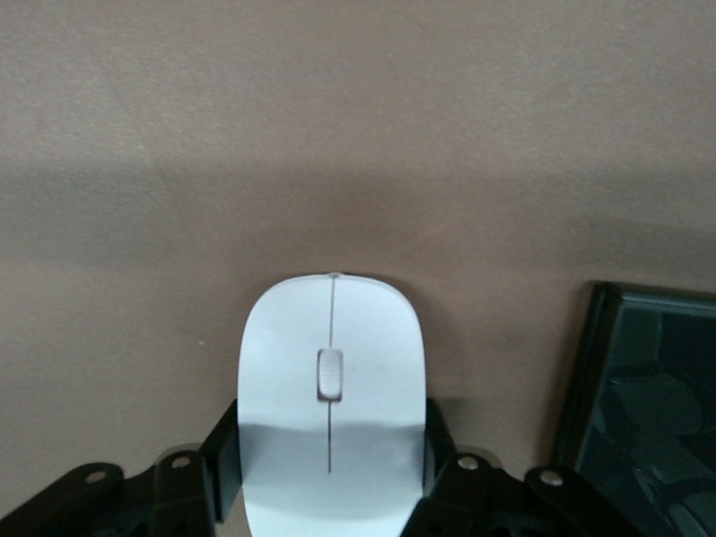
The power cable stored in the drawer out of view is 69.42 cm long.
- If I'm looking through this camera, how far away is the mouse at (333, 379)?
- 12.5 cm
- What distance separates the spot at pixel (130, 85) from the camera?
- 12.6 cm
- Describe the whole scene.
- A white computer mouse with a scroll wheel sits between two black gripper jaws on a plain brownish-beige surface. At the lower right is part of a dark, glossy object with a black edge and reflections on it. A soft band of shadow crosses the surface.
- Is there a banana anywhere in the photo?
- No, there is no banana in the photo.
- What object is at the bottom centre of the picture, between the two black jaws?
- A white computer mouse
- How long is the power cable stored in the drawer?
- 69.42 cm
